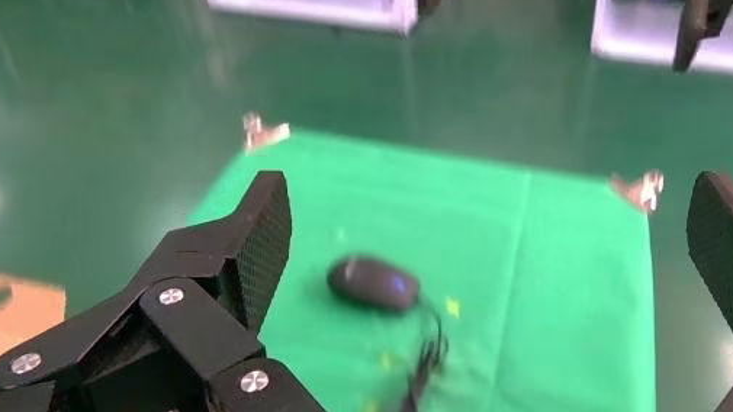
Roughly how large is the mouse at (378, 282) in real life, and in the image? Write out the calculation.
Physical size ≈ 9.2 cm
Opposite edges: (330, 271), (418, 292)
Size in pixels = √((418 - 330)² + (292 - 271)²) = 90 px
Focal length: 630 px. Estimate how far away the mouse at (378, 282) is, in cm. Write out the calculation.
Distance = focal length × physical size / size in pixels = 630 × 9.2 / 90 = 64.4 cm
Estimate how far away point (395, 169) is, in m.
0.82
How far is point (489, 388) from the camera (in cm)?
59.1
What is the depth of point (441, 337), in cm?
63.0
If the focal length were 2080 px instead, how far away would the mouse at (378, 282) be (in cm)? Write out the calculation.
Distance = focal length × physical size / size in pixels = 2080 × 9.2 / 90 = 212.6 cm
